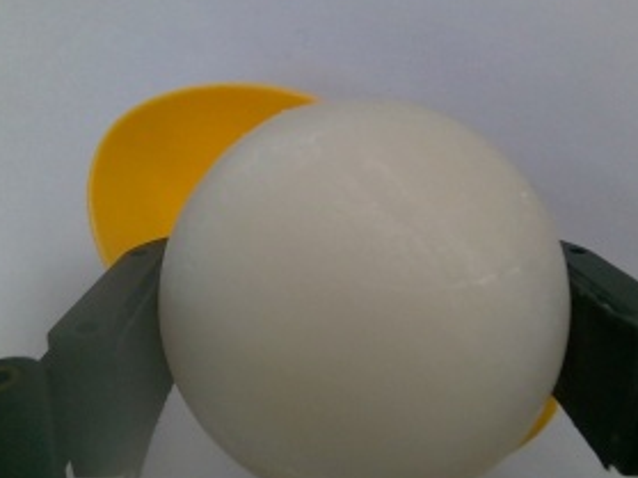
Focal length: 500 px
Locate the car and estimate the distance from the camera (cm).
No car in view, so I can't say.
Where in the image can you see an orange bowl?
(x=156, y=163)
